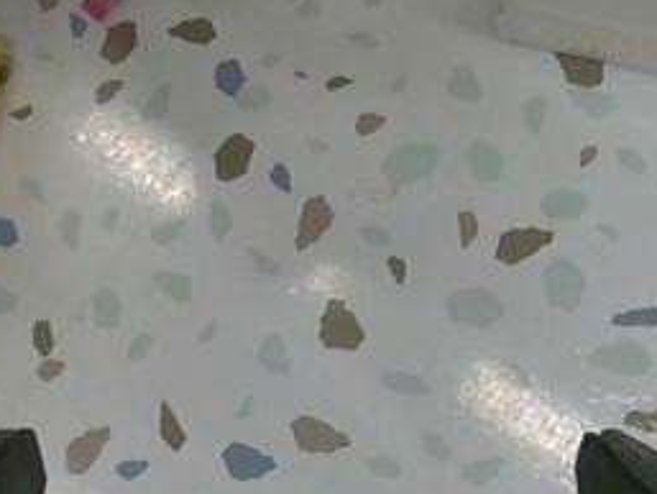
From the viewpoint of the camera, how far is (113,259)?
376 millimetres

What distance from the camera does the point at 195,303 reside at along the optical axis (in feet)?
1.198

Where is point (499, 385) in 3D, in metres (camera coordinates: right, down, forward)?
(0.057, 0.047, 0.336)

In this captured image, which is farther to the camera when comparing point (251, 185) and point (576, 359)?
point (251, 185)

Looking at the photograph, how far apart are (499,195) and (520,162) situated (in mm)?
14

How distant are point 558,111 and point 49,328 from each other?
7.93 inches

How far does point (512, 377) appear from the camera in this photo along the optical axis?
0.337 meters

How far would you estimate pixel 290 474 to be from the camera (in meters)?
0.340

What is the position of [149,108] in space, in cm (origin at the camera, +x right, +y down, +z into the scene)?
(-6.9, -5.2, 39.3)

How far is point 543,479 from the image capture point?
0.325 metres

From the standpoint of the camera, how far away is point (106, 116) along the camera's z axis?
0.395m

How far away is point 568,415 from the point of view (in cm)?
32.9

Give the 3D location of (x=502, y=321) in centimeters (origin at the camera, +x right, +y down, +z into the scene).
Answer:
(5.9, 2.6, 34.3)

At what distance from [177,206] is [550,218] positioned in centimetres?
13.6

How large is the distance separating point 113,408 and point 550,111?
0.619 ft

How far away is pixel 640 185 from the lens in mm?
349

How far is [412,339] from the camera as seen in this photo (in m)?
0.347

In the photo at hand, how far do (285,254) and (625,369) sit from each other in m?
0.124

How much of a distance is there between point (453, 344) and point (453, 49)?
0.110 meters
